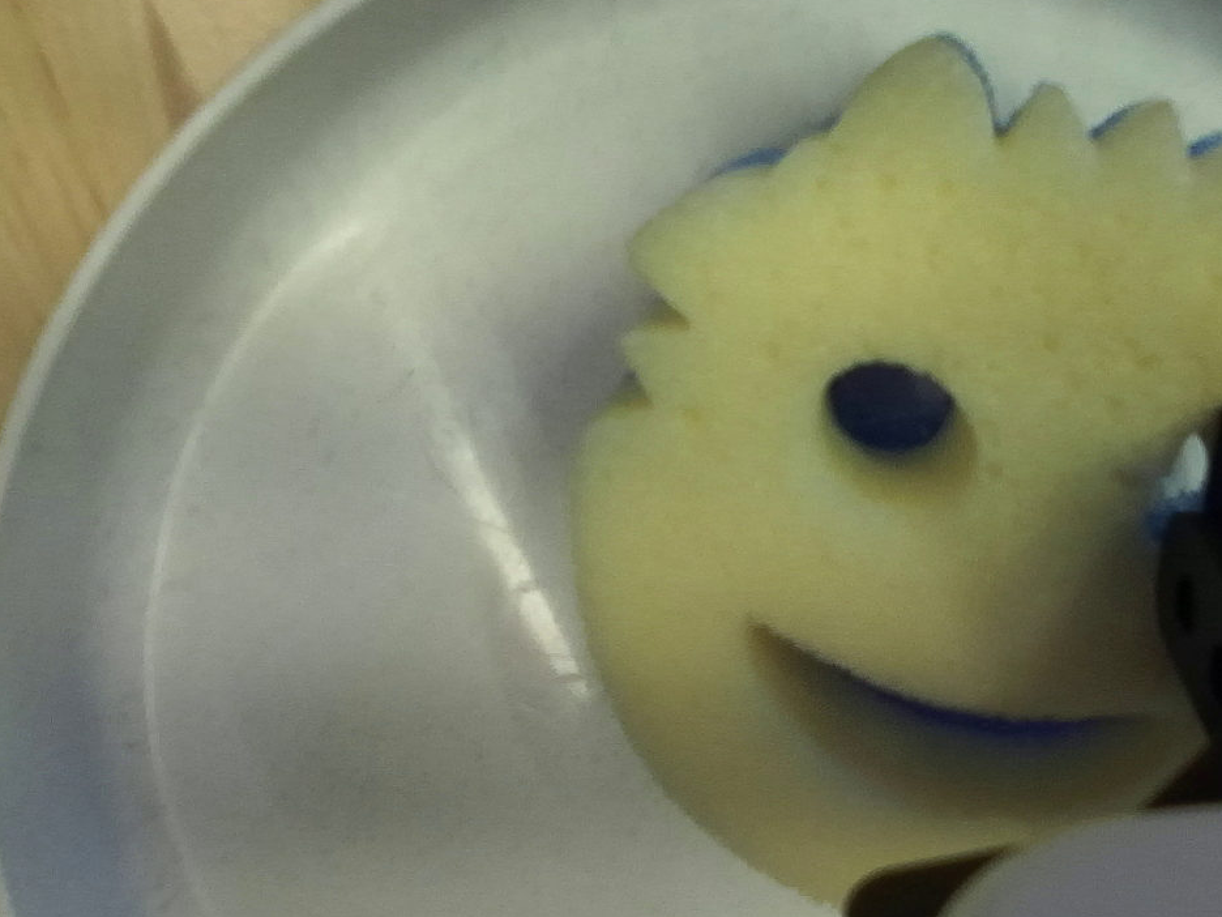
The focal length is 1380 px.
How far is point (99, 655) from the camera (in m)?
0.202
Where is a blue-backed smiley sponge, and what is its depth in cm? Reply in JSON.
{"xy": [978, 298], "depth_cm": 14.5}
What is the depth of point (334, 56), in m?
0.168
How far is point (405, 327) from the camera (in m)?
0.195
